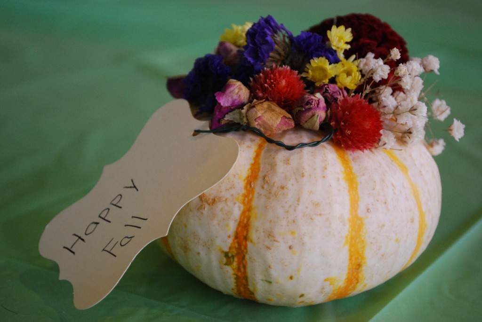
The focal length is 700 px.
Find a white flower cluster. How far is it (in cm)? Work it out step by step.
Location: (406, 101)
Edges: (372, 53), (439, 153)
Size in the image = √((439 - 372)² + (153 - 53)²) = 120 px
True size ≈ 4.5 cm
Distance = focal length × true size / size in the image = 700 × 4.5 / 120 = 26.2 cm
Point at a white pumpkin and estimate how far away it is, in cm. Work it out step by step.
Location: (308, 221)
Edges: (165, 246), (439, 198)
Size in the image = √((439 - 165)² + (246 - 198)²) = 278 px
True size ≈ 9.8 cm
Distance = focal length × true size / size in the image = 700 × 9.8 / 278 = 24.7 cm
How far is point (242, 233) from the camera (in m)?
0.243
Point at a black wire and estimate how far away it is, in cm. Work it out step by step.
Location: (275, 141)
Edges: (194, 129), (330, 138)
Size in the image = √((330 - 194)² + (138 - 129)²) = 136 px
True size ≈ 4.8 cm
Distance = focal length × true size / size in the image = 700 × 4.8 / 136 = 24.7 cm
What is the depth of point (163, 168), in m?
0.261
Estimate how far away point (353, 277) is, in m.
0.252
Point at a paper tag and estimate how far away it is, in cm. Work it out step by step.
Location: (135, 200)
Edges: (60, 278), (204, 122)
Size in the image = √((204 - 60)² + (278 - 122)²) = 212 px
True size ≈ 7.9 cm
Distance = focal length × true size / size in the image = 700 × 7.9 / 212 = 26.1 cm
